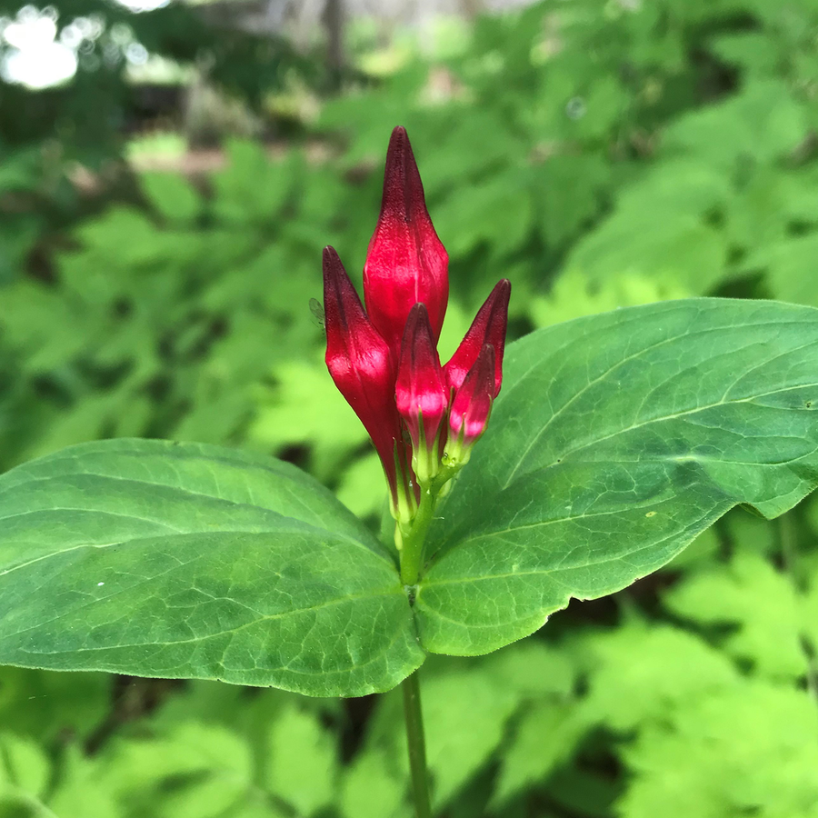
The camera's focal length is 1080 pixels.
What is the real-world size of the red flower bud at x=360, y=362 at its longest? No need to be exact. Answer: The overall length of the red flower bud at x=360, y=362 works out to 3 cm.
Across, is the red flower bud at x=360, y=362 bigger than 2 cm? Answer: no
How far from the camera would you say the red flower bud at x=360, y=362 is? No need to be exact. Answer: The red flower bud at x=360, y=362 is at a depth of 12 cm.
